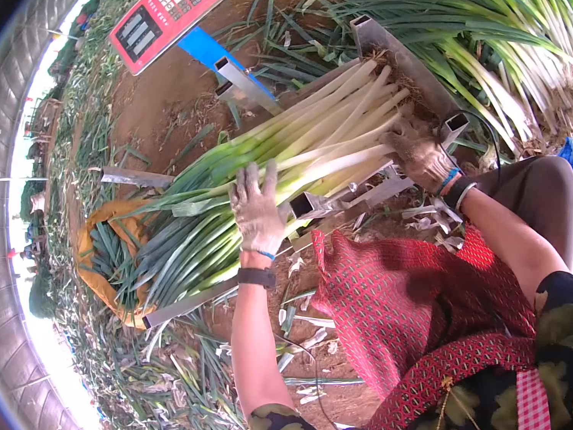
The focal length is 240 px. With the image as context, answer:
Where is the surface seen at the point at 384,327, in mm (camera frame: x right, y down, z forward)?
(142, 168, 299)

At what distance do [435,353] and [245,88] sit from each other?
0.525m

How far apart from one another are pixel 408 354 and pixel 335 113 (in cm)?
47.9

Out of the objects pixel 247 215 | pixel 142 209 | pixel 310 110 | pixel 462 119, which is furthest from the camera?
pixel 142 209

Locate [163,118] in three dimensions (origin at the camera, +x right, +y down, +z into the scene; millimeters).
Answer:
(-722, -541, 1137)

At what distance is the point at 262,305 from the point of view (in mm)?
348

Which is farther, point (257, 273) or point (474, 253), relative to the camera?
point (474, 253)

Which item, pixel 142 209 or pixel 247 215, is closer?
pixel 247 215

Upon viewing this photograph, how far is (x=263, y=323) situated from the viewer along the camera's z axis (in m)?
0.335

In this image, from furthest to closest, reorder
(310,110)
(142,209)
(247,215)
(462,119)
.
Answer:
(142,209) > (310,110) > (247,215) > (462,119)

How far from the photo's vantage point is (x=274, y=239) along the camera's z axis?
15.68 inches

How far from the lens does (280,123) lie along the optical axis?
517mm

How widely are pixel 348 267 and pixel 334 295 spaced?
0.047 m

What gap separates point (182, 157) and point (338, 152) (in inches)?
37.62

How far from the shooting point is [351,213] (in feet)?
1.564

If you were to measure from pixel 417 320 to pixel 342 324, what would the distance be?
0.389 ft

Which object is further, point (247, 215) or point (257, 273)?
point (247, 215)

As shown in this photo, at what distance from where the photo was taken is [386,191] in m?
0.453

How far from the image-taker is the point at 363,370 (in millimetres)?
349

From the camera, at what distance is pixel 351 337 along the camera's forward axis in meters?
0.320

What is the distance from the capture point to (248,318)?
32.7 cm

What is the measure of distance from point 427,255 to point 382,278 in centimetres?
27.7

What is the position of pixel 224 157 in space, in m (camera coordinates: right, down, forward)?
(-0.158, -0.141, 0.564)
